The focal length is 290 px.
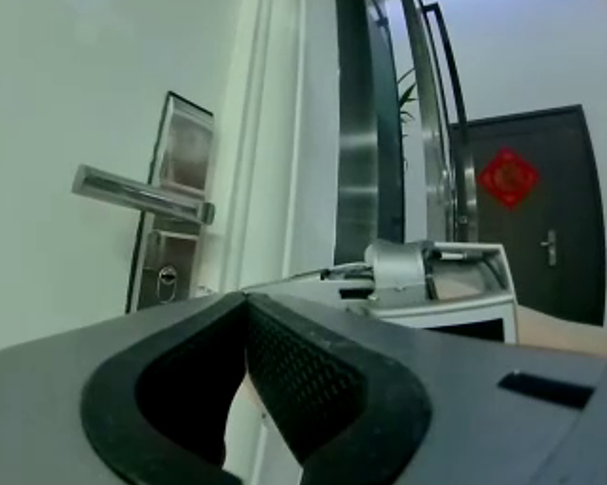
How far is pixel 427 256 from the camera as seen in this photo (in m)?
0.180

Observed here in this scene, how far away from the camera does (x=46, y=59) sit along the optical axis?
0.144m

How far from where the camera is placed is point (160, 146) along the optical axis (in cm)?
25.8

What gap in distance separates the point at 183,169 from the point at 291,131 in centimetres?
17.4

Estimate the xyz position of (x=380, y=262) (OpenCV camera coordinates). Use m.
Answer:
(0.043, 0.012, 0.168)

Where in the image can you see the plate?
[181, 173]

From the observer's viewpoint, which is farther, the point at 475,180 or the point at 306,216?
the point at 475,180

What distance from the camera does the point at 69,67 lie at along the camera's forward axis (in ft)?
0.534

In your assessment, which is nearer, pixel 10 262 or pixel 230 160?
pixel 10 262

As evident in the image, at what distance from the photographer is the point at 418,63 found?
1.798 feet

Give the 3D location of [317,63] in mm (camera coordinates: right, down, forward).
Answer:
(42, -345, 493)

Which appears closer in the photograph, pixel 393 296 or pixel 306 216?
pixel 393 296

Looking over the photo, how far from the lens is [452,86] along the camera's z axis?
124.6 cm

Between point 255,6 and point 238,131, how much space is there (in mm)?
222

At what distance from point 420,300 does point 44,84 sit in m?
0.317

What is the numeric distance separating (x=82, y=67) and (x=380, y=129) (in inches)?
22.01

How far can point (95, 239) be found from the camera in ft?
0.713

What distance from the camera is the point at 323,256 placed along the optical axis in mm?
530
